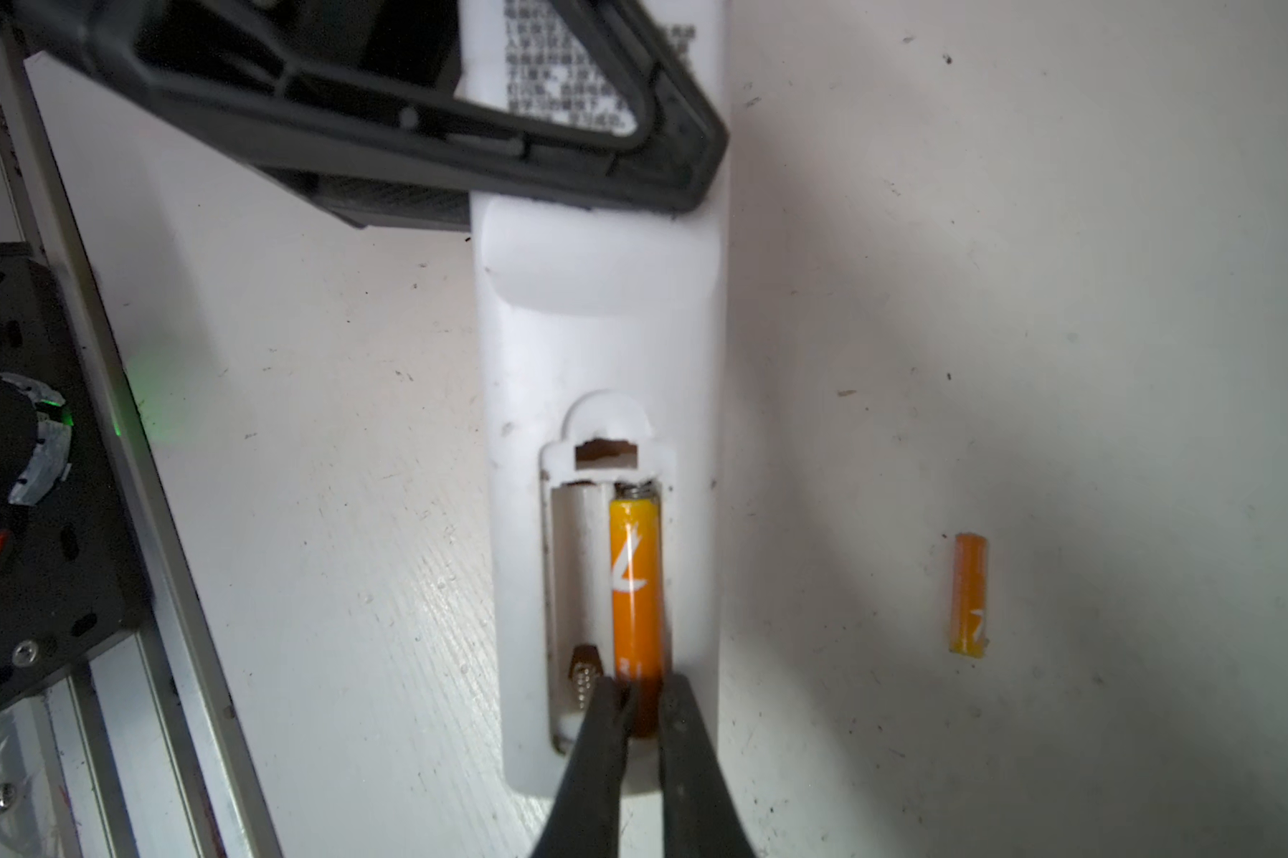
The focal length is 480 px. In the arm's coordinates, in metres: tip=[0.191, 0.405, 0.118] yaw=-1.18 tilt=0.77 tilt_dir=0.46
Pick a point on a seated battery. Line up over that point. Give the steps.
Seated battery: pixel (635, 596)
Going straight down, the gripper lands at: (656, 637)
Offset right in the image ≈ 0.001 m
Offset up in the image ≈ 0.018 m
Image right, in the arm's axes = (cos(yaw), sin(yaw)) = (cos(-1.18), sin(-1.18)) = (0.381, -0.925)
Image up, in the arm's axes = (-sin(yaw), cos(yaw)) = (0.925, 0.381)
Move = offset right * image right + offset up * image up = 0.001 * (0.381, -0.925) + 0.018 * (0.925, 0.381) = (0.017, 0.006) m
Target = tip + move = (0.191, 0.405) + (0.017, 0.006) = (0.208, 0.411) m
Length of the move = sqrt(0.017^2 + 0.006^2) = 0.018 m
Lined up already (within 0.02 m)? 0.018 < 0.02, so yes
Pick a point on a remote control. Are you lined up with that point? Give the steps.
Remote control: pixel (596, 312)
Going straight down, the gripper lands at: (656, 637)
Offset right in the image ≈ -0.005 m
Offset up in the image ≈ 0.064 m
Image right, in the arm's axes = (cos(yaw), sin(yaw)) = (cos(-1.18), sin(-1.18)) = (0.381, -0.925)
Image up, in the arm's axes = (-sin(yaw), cos(yaw)) = (0.925, 0.381)
Move = offset right * image right + offset up * image up = -0.005 * (0.381, -0.925) + 0.064 * (0.925, 0.381) = (0.057, 0.029) m
Target = tip + move = (0.191, 0.405) + (0.057, 0.029) = (0.248, 0.434) m
Length of the move = sqrt(0.057^2 + 0.029^2) = 0.064 m
Lined up (within 0.02 m)? 0.064 >= 0.02, so no
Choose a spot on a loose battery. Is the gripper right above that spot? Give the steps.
Loose battery: pixel (969, 596)
Going straight down, the gripper lands at: (656, 637)
Offset right in the image ≈ 0.121 m
Offset up in the image ≈ 0.014 m
Image right, in the arm's axes = (cos(yaw), sin(yaw)) = (cos(-1.18), sin(-1.18)) = (0.381, -0.925)
Image up, in the arm's axes = (-sin(yaw), cos(yaw)) = (0.925, 0.381)
Move = offset right * image right + offset up * image up = 0.121 * (0.381, -0.925) + 0.014 * (0.925, 0.381) = (0.059, -0.107) m
Target = tip + move = (0.191, 0.405) + (0.059, -0.107) = (0.250, 0.298) m
Length of the move = sqrt(0.059^2 + (-0.107)^2) = 0.122 m
Lined up (within 0.02 m)? 0.122 >= 0.02, so no
